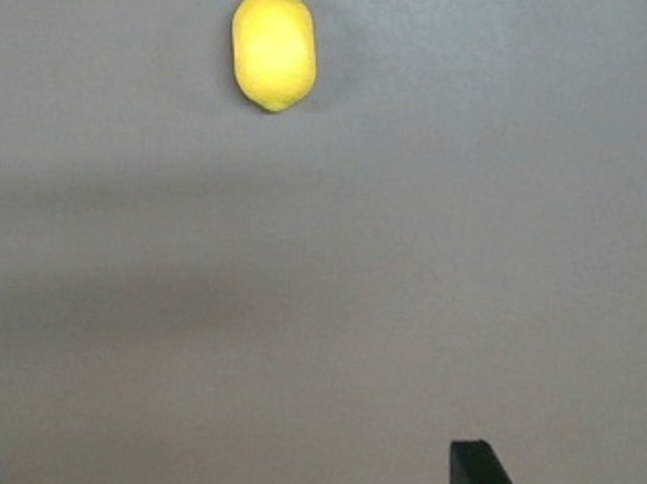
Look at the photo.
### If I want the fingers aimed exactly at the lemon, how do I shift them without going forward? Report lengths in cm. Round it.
Right: 1 cm / up: 11 cm.

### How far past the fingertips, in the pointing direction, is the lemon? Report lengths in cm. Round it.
~38 cm.

